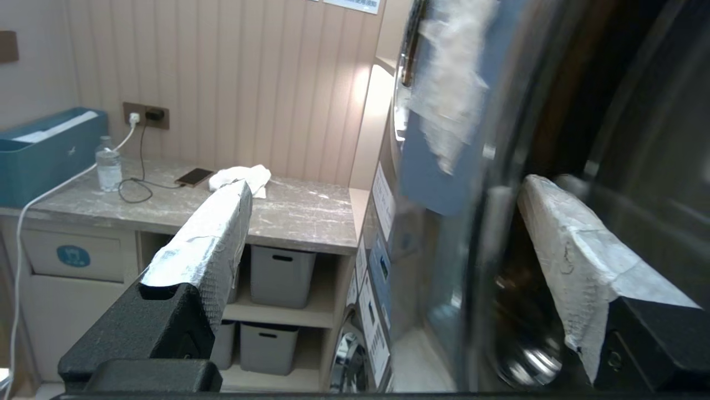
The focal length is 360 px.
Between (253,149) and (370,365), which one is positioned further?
(253,149)

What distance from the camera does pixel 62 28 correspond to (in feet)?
4.24

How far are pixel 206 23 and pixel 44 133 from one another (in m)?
0.66

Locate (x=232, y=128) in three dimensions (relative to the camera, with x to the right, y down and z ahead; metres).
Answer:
(-0.518, -0.300, 1.526)

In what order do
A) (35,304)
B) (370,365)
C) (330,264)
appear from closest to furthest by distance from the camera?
(370,365), (35,304), (330,264)

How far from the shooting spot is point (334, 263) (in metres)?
1.77

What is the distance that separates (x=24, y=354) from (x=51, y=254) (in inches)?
18.35

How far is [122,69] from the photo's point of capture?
138.3cm

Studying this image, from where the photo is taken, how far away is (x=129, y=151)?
1.52 m

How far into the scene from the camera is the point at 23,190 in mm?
1075

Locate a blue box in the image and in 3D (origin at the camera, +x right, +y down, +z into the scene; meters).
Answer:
(44, 152), at (-0.977, -0.148, 1.136)

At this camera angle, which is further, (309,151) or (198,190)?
(309,151)

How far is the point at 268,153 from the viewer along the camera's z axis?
5.234 ft

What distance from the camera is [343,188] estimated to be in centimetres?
168.7

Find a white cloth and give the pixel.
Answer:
[244, 176]

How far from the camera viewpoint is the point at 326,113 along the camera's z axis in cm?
154.8

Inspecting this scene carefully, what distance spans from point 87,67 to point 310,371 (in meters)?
1.60

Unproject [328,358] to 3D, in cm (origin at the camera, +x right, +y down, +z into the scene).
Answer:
(-11.3, 66.5, 151.9)

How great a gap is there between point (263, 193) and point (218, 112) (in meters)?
0.39
